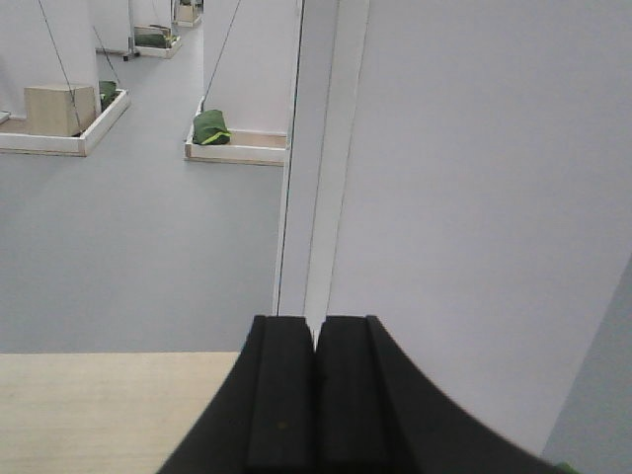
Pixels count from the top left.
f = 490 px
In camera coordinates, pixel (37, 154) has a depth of 100.1 inches.
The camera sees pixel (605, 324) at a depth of 26.2 inches.
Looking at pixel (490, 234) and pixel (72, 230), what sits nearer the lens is pixel (490, 234).
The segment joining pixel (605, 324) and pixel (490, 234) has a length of 9.2 inches.
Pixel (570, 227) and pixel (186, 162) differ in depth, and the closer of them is pixel (570, 227).
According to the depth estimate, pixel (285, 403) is 3.2 inches from the camera.
